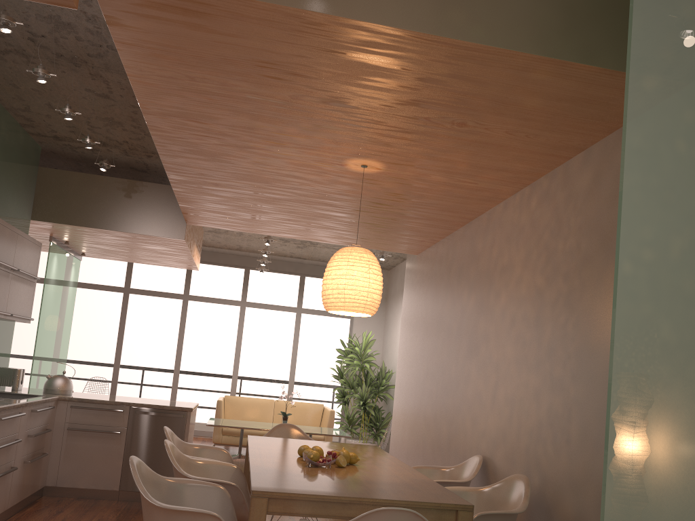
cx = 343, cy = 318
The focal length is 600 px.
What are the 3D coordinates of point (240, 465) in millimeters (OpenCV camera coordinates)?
(-1389, 1982, 8107)

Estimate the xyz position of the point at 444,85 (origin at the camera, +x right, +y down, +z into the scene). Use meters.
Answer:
(0.49, -1.13, 2.91)

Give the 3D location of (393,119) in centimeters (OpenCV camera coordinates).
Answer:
(28, -111, 335)

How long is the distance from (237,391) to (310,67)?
8.44m

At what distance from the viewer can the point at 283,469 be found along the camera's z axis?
3.23 metres

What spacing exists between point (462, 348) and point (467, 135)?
2.13 metres

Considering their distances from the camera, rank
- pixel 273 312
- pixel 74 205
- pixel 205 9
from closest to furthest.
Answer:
pixel 205 9 < pixel 74 205 < pixel 273 312

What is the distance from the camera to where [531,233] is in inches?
160

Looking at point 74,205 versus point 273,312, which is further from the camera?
point 273,312

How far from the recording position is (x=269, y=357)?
10.9 meters

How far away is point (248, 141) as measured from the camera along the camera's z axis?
3.89 metres

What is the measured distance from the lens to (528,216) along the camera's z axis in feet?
13.6

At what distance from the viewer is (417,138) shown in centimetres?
358

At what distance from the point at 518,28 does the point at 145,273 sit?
914cm

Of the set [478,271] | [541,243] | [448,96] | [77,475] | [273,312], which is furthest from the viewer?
[273,312]

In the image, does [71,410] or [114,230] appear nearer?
[71,410]

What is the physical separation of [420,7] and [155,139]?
2198 millimetres

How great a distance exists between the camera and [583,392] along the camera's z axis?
3.24 m

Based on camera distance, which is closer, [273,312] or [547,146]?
[547,146]

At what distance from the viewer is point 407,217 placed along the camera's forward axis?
17.5 feet

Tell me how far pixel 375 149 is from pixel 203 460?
229 centimetres

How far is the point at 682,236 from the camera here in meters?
1.42

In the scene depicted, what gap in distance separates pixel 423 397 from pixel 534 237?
2.46 metres
